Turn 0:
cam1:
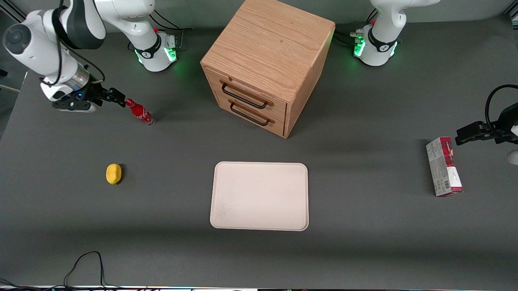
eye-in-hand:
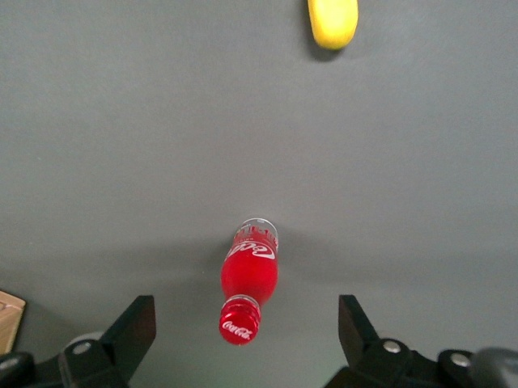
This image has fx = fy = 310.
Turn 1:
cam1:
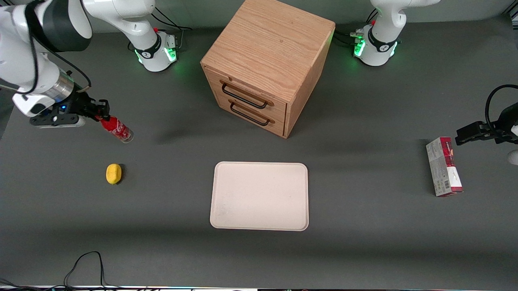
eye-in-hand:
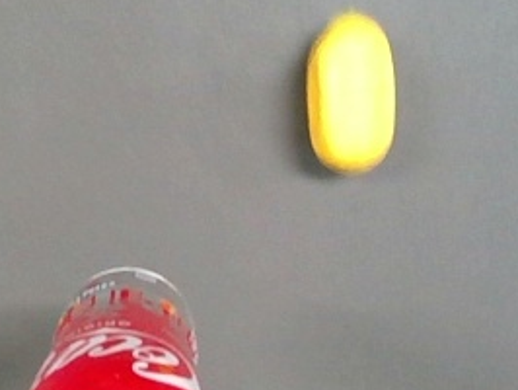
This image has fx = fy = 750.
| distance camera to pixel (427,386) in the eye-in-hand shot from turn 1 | 20.4 inches |
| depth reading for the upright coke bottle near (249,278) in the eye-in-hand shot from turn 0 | 9.8 inches |
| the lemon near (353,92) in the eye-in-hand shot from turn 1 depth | 17.4 inches |
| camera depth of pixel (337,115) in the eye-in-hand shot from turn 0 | 13.9 inches |
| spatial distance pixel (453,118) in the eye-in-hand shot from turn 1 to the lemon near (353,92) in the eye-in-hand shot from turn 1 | 3.6 inches |
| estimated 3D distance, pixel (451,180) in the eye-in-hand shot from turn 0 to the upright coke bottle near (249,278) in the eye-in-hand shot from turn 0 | 10.8 inches |
